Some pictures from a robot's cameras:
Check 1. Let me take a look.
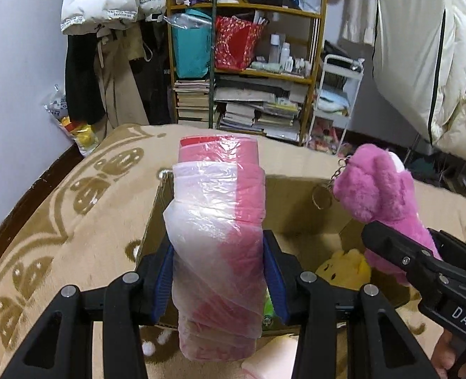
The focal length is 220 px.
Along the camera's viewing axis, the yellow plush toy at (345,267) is 19 cm out.
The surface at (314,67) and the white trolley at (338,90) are 25 cm apart.
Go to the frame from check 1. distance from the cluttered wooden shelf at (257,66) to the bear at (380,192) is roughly 97 cm
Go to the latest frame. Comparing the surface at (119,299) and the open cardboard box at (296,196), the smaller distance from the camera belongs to the surface at (119,299).
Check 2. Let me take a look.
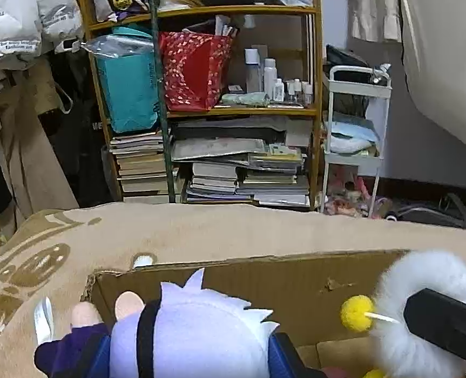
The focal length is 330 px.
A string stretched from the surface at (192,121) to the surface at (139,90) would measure 21 cm.
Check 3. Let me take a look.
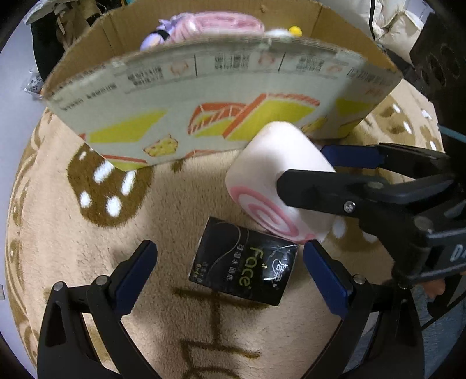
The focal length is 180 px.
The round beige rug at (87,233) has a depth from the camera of 12 cm.
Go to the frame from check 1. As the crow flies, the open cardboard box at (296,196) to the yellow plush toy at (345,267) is 9 cm.
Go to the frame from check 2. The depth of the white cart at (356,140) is 100 cm.
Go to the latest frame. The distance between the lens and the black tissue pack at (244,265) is 10 cm.
